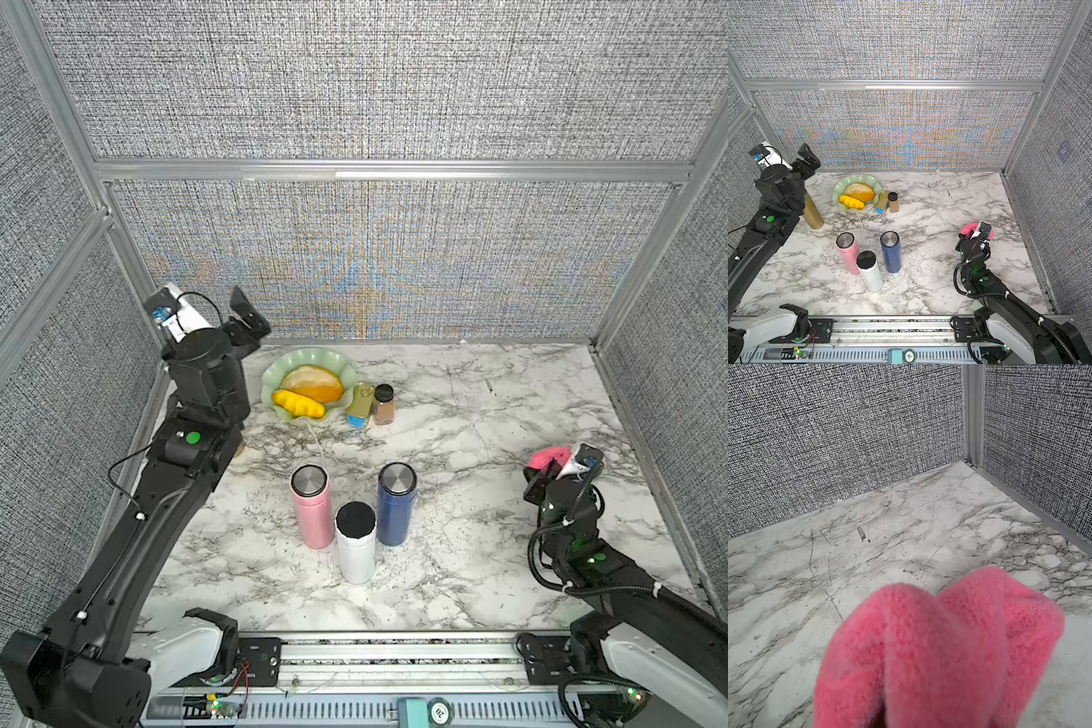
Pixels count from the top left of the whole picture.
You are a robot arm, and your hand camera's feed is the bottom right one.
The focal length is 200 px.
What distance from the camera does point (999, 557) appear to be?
0.291m

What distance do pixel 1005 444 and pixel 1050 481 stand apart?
0.142 metres

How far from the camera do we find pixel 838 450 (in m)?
0.456

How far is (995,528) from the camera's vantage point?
33.2 centimetres

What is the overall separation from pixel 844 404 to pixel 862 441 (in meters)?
0.069

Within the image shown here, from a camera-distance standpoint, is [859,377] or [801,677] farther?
[859,377]

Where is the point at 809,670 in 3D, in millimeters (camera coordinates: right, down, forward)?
(-114, 133, 247)

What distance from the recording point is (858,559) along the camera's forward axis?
358 millimetres

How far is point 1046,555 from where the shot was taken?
0.274m

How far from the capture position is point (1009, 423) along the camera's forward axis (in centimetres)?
42.1

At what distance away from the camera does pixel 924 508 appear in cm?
41.8

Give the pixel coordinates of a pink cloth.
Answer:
(941, 648)

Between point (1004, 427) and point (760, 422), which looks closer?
point (760, 422)

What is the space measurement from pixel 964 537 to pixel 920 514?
0.112 metres

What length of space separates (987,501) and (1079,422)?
0.572 ft

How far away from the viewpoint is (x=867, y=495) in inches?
20.42

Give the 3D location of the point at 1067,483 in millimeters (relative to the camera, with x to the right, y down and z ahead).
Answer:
(280, -105, 336)

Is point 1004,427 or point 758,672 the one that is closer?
point 758,672
